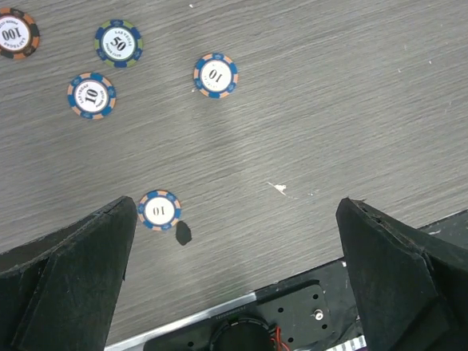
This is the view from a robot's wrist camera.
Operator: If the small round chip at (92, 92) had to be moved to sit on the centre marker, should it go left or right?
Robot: right
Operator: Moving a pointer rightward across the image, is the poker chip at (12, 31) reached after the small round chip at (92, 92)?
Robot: no
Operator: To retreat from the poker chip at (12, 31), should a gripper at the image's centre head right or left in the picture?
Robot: right
